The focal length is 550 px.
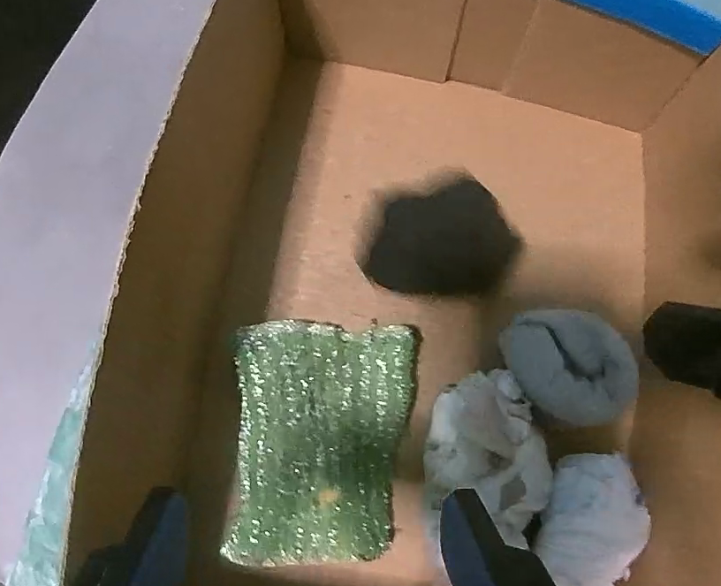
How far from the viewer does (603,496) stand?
0.661ft

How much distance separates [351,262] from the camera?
0.869ft

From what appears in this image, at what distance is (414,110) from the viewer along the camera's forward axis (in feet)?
0.951

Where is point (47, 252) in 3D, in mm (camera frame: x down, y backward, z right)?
(-26, -258, -168)

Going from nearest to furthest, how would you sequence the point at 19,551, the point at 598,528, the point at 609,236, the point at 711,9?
the point at 598,528 < the point at 19,551 < the point at 609,236 < the point at 711,9

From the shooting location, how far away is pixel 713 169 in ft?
0.699

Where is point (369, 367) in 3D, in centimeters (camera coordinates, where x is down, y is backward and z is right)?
(3.3, -23.7, 0.4)

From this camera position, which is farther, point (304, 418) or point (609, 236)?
point (609, 236)

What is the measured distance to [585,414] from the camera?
215 millimetres

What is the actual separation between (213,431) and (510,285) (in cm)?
16.2

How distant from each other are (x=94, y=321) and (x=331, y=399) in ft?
0.422

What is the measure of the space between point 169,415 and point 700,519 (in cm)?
22.1

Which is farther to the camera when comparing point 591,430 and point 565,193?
point 565,193

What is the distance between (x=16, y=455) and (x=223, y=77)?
0.212 meters

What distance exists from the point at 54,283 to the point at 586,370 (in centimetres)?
26.4

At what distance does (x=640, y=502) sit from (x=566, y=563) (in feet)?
0.142

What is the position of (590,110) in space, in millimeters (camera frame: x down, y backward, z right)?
(-109, -286, 135)

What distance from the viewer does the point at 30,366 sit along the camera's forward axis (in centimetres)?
24.2

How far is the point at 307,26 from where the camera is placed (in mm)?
270

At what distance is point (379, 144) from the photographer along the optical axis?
0.283m

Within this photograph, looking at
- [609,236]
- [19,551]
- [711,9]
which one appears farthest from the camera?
[711,9]

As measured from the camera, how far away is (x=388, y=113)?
0.288 m
